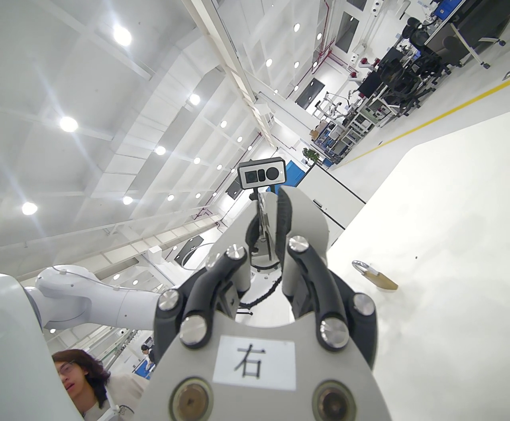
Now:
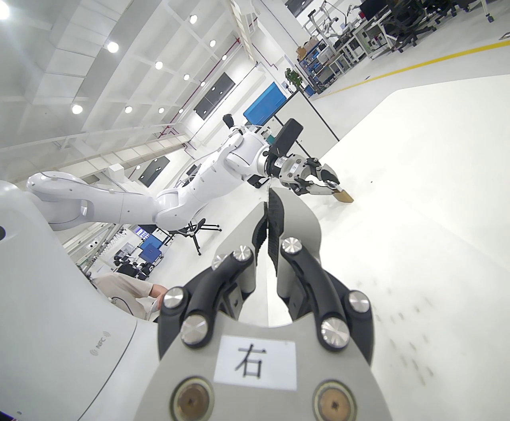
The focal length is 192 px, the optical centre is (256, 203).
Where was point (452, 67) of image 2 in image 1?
[465, 116]
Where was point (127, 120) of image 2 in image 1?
[169, 206]
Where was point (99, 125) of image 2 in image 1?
[144, 212]
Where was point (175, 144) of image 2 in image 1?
[209, 223]
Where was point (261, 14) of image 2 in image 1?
[276, 112]
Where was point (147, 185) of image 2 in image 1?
[182, 265]
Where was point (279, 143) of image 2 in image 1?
hidden
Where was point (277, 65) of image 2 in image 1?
[295, 147]
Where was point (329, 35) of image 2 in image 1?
[336, 116]
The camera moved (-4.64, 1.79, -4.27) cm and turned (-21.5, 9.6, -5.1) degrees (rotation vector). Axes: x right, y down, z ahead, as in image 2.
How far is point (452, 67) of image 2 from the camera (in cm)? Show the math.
Match in image 1: (465, 116)
Lens distortion: too large to triangulate
Estimated depth ≈ 175.7 cm
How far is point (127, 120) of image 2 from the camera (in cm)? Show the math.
Match in image 1: (169, 206)
Lens distortion: too large to triangulate
Estimated depth ≈ 479.4 cm
